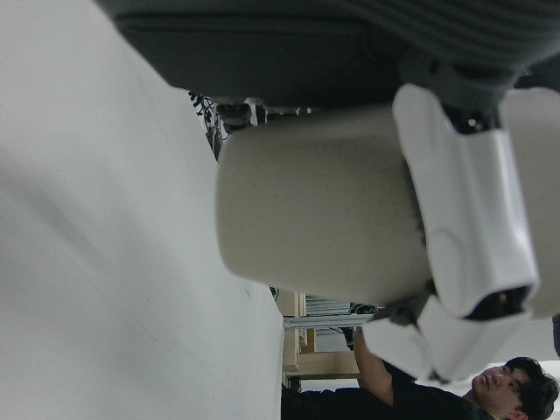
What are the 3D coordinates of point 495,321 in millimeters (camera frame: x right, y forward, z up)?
(40, 76, -21)

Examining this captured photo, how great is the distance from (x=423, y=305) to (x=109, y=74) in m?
0.455

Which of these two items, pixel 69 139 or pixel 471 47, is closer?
pixel 471 47

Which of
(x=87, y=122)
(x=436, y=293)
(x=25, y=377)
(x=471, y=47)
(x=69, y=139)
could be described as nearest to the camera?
(x=471, y=47)

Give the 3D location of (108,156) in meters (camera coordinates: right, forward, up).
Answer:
(-0.186, 0.435, 0.056)

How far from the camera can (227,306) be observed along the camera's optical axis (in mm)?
789

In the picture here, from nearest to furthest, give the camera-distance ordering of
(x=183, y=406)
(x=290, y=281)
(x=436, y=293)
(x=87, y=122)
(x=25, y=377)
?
(x=436, y=293) < (x=290, y=281) < (x=25, y=377) < (x=87, y=122) < (x=183, y=406)

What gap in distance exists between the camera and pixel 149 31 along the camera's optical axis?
8.0 cm

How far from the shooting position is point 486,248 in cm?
7.2

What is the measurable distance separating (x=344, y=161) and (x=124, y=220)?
402mm

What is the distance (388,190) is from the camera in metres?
0.100

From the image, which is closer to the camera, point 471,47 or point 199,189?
point 471,47

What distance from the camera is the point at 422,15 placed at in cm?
6.1

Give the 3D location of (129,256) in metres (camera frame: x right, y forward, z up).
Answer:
(-0.172, 0.460, -0.055)

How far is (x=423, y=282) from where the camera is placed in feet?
0.333

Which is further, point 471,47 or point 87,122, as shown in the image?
point 87,122

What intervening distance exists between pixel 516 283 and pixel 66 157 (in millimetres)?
384

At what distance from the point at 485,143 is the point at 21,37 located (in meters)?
0.378

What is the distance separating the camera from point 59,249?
350 millimetres

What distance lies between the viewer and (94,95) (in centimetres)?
41.8

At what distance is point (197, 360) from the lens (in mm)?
622

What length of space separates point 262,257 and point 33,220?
0.931 ft

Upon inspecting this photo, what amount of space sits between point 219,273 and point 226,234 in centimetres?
65.6
